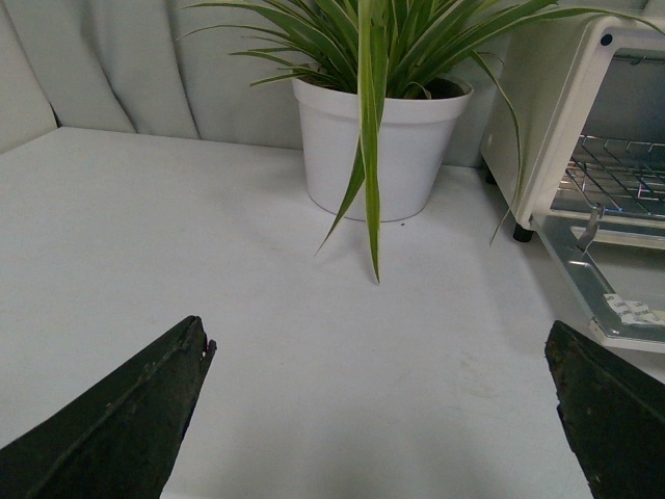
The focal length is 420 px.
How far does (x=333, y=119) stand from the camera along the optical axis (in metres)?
0.37

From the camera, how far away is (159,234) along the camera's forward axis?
39.3cm

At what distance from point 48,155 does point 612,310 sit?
627mm

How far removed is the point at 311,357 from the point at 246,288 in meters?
0.09

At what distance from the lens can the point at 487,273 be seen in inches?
14.67

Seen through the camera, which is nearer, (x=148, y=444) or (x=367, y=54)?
(x=148, y=444)

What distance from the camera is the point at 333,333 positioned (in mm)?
298

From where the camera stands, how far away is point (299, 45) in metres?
0.38

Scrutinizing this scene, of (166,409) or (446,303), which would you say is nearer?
(166,409)

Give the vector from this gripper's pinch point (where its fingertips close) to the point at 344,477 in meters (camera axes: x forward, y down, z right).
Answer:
(0.111, 0.093, -0.002)

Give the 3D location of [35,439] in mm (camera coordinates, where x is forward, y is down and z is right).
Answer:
(62, 28, -44)

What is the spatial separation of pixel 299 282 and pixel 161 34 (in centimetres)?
38.3

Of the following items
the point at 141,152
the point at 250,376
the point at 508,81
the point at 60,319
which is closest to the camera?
the point at 250,376

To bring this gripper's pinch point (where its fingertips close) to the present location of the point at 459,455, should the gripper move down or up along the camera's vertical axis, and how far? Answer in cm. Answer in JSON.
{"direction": "down", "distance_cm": 8.9}

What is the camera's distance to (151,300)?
0.31m

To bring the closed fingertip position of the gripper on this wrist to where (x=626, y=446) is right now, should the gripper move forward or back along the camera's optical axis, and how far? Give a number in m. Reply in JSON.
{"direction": "back", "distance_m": 0.027}

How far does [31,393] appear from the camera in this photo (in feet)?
0.79

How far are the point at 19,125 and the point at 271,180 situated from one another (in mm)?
354

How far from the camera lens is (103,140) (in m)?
0.58

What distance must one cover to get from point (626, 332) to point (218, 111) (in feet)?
1.73

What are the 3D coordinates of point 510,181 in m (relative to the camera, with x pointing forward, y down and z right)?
(0.418, -0.075, 0.181)

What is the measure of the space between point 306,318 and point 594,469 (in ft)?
0.78

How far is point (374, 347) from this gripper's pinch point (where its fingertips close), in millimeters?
194

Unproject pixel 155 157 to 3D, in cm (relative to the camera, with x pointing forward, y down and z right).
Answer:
(54.4, -12.9, -23.3)

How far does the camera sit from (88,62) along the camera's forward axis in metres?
0.54

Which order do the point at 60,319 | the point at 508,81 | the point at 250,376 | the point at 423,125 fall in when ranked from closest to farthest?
the point at 250,376 → the point at 60,319 → the point at 423,125 → the point at 508,81
